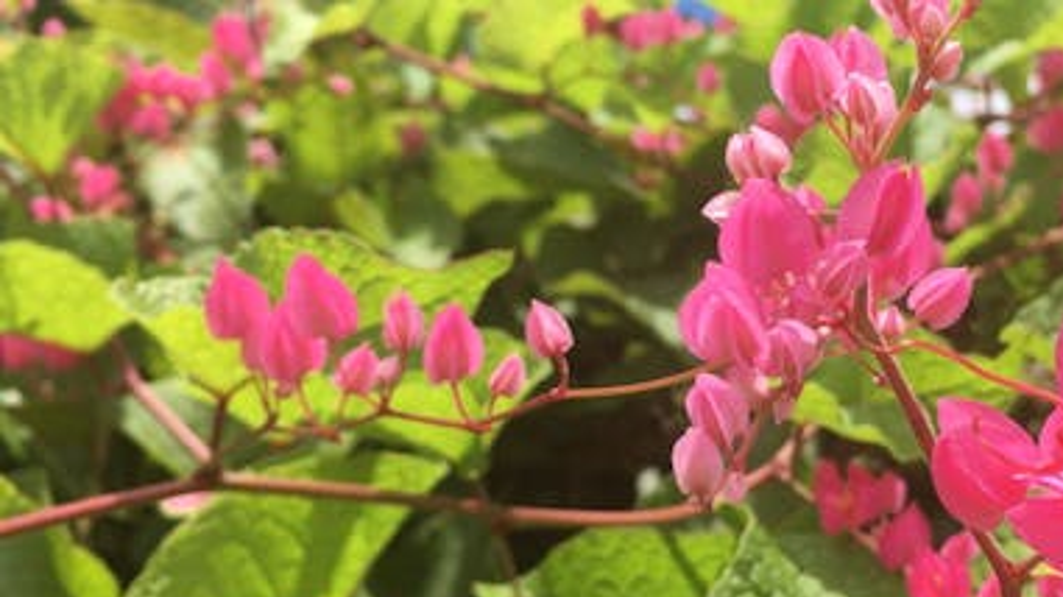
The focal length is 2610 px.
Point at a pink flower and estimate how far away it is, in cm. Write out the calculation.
Pixel: (980, 461)
Opposite edges: (972, 403), (991, 528)
Size in the image = √((991 − 972)² + (528 − 403)²) = 126 px
Physical size ≈ 1.3 cm
Distance from the camera = focal length × physical size ÷ size in the image = 2610 × 1.3 ÷ 126 = 26.9 cm
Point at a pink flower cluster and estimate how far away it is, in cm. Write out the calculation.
Pixel: (807, 258)
Opposite edges: (707, 497), (880, 51)
Size in the image = √((880 − 707)² + (497 − 51)²) = 478 px
Physical size ≈ 5.2 cm
Distance from the camera = focal length × physical size ÷ size in the image = 2610 × 5.2 ÷ 478 = 28.4 cm
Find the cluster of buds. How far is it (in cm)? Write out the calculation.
Pixel: (338, 319)
Opposite edges: (205, 313), (564, 361)
Size in the image = √((564 − 205)² + (361 − 313)²) = 362 px
Physical size ≈ 5.3 cm
Distance from the camera = focal length × physical size ÷ size in the image = 2610 × 5.3 ÷ 362 = 38.2 cm
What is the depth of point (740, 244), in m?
0.284
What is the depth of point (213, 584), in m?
0.448
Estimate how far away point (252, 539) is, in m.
0.452
